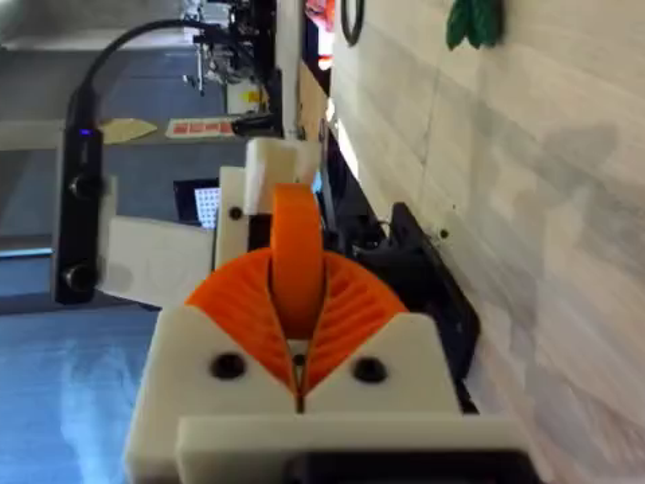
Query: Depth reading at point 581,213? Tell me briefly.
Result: Looks like 27.3 cm.
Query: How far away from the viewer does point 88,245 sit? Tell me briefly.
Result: It's roughly 33.0 cm from the lens.
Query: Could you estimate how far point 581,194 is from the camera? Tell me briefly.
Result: It's about 27.3 cm away.
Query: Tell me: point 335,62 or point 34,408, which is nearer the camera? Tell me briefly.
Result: Point 335,62 is nearer.
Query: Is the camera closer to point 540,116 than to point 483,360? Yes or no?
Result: Yes.
